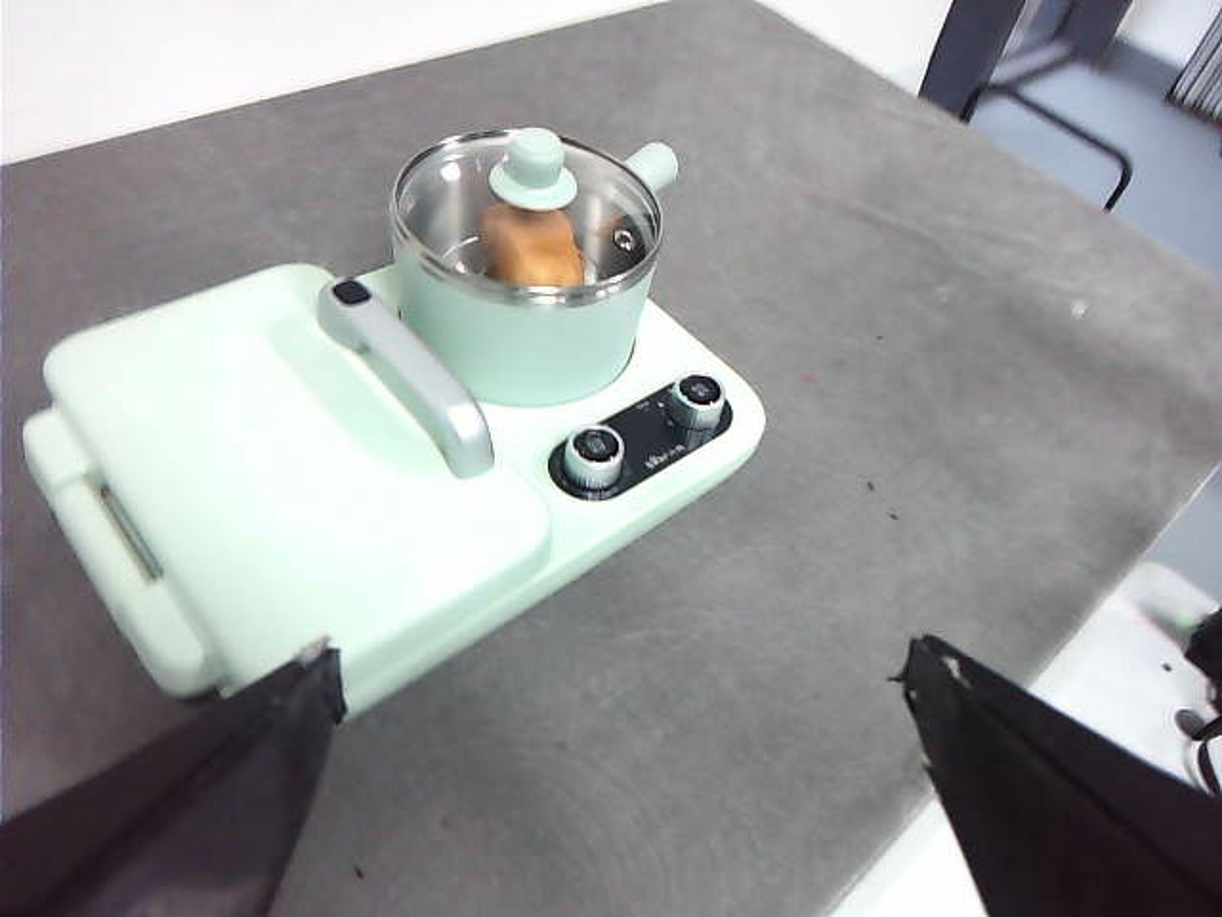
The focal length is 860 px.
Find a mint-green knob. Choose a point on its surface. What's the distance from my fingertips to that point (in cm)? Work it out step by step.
Where the fingertips would meet: at (632, 667), depth ≈ 12.3 cm
Mint-green knob: at (531, 180), depth ≈ 47.6 cm
Ahead = object depth - fingertip depth = 47.6 - 12.3 = 35.3 cm
Right of the fingertips ≈ -5.2 cm
Down from the fingertips ≈ -18.2 cm
Straight-line distance = √(ahead² + right² + down²) = √(35.3² + (-5.2)² + (-18.2)²) = 40.1 cm
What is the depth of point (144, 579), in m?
0.397
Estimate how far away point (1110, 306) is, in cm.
79.1
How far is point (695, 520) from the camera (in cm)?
56.2
